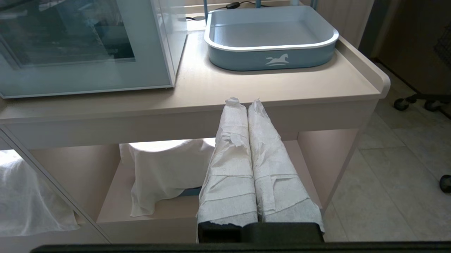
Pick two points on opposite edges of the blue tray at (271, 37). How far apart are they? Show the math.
Real size ~ 33.4 cm
Edges: (206, 41), (339, 34)
Size in the image = sqrt((339 - 206)**2 + (41 - 34)**2) = 133 px
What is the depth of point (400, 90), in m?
1.95
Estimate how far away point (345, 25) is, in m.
1.06
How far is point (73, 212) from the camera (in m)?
0.83
